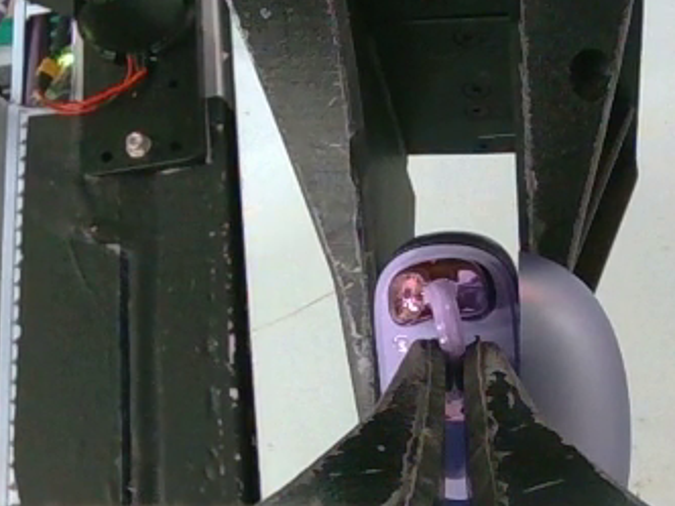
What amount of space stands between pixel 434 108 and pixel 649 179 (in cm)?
29.9

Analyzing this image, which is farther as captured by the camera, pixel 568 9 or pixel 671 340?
pixel 671 340

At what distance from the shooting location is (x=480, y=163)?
18.93 inches

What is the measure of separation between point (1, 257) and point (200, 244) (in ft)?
0.376

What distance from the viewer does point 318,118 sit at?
0.166 meters

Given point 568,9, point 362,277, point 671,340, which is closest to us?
point 568,9

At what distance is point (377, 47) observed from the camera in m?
0.184

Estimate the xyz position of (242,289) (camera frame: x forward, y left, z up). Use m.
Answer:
(0.488, 0.049, -0.020)

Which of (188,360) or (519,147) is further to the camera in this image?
(188,360)

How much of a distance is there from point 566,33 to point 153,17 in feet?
1.307

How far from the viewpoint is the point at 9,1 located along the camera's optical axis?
1.897ft

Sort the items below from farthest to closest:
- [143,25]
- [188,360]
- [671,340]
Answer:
[143,25] > [188,360] > [671,340]

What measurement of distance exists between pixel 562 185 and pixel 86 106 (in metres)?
0.416

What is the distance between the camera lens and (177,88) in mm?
523

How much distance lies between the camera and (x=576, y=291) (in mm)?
147

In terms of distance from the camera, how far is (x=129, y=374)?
480mm

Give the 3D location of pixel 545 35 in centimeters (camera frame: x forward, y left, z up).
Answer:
(14.7, -3.6, 3.7)

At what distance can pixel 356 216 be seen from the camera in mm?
171

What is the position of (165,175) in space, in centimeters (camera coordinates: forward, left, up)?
(51.3, 9.5, 4.4)

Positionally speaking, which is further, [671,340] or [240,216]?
[240,216]

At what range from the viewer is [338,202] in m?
0.171
